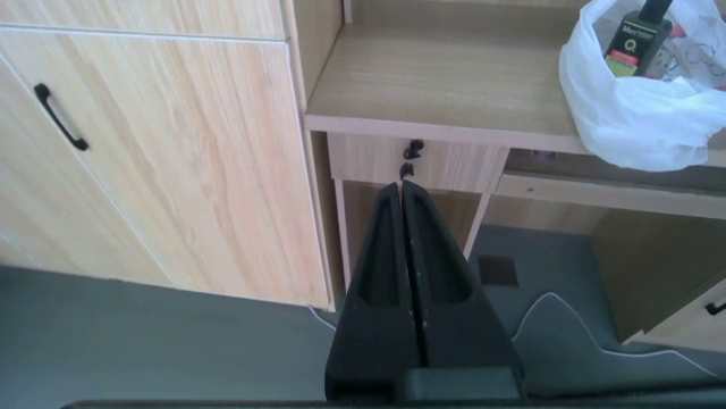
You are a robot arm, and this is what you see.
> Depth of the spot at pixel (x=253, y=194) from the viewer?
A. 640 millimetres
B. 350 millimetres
A
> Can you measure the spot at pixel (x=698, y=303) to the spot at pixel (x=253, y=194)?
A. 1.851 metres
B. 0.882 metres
B
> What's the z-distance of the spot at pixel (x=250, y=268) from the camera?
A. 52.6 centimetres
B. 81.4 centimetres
B
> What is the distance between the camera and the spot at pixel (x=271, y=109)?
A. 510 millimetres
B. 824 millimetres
A
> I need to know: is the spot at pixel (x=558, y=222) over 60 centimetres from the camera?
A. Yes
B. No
A
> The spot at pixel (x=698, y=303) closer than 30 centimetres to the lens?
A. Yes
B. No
B
